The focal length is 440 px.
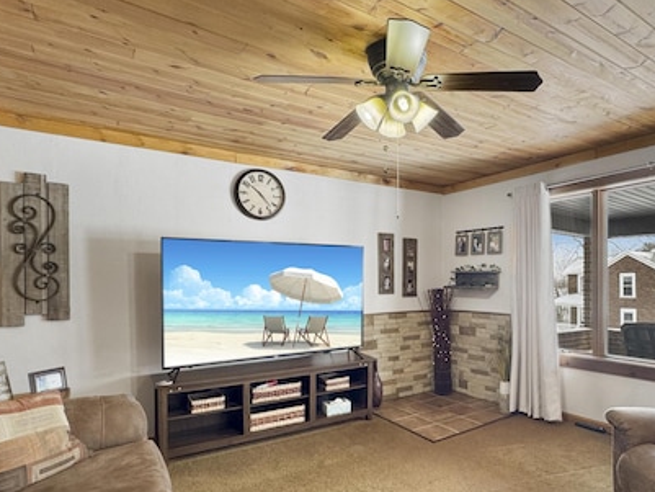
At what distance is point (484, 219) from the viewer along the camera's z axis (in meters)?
4.48

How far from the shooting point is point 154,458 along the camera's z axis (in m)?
2.14

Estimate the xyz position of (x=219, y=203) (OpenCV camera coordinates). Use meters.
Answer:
(-0.85, -0.33, 3.89)

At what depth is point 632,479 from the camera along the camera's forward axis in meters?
1.73

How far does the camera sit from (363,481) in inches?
105

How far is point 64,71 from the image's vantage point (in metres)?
2.59

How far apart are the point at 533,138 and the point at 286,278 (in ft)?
7.41

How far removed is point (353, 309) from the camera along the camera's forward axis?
13.0 feet

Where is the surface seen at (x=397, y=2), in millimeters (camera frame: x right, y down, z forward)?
(294, -947, 1805)

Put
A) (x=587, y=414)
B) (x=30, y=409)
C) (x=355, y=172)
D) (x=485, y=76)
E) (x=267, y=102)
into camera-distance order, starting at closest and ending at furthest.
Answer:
(x=485, y=76)
(x=30, y=409)
(x=267, y=102)
(x=587, y=414)
(x=355, y=172)

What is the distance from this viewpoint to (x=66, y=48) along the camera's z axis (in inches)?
92.4

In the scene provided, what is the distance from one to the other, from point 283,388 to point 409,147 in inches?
87.0

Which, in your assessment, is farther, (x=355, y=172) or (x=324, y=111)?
(x=355, y=172)

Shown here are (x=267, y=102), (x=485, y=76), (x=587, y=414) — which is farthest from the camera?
(x=587, y=414)

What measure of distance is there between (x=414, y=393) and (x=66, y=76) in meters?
3.91

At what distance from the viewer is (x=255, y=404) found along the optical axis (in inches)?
135

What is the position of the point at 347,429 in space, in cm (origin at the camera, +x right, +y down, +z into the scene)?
(18, 157, 365)

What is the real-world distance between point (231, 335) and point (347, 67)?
216cm

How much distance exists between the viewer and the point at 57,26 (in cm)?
216

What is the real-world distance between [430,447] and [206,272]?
2156mm

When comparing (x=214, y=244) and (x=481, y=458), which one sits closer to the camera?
(x=481, y=458)

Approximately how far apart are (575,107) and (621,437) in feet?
6.49

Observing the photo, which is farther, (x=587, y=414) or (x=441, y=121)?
(x=587, y=414)
